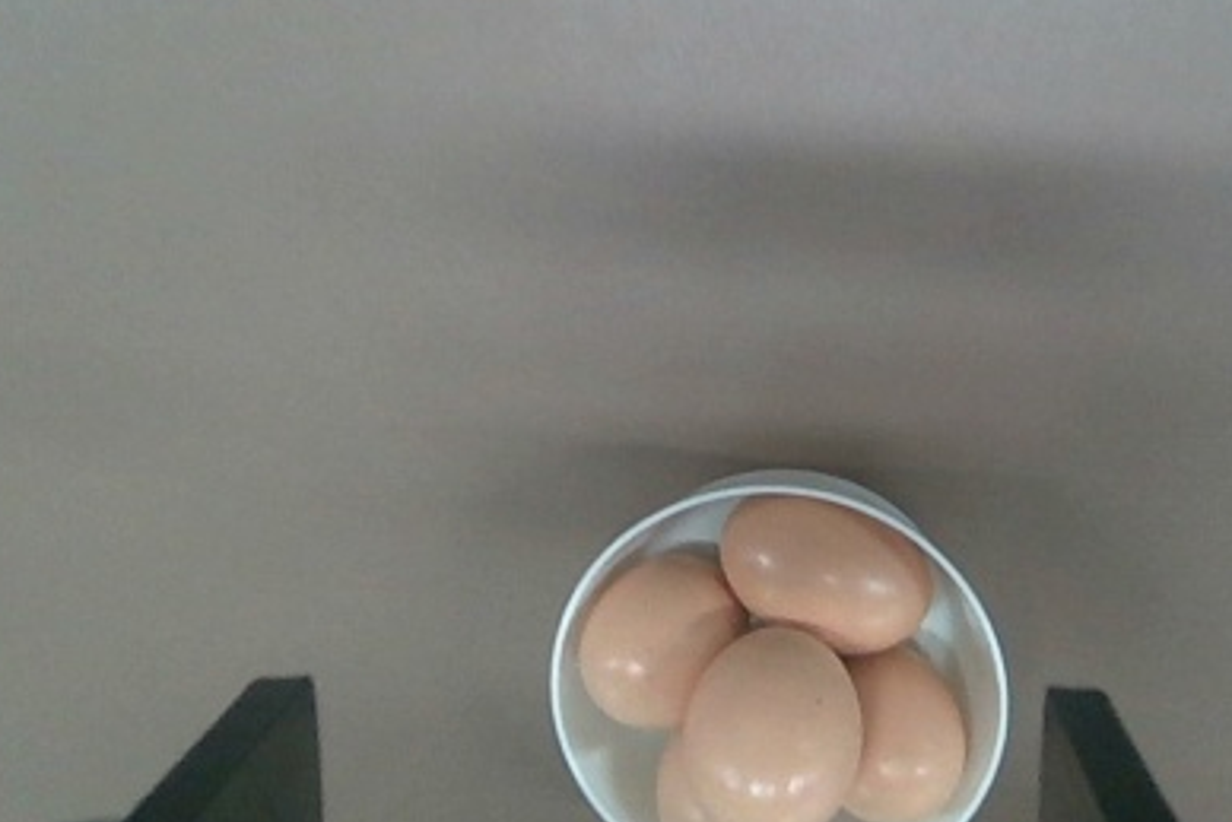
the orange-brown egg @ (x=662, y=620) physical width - 5 cm
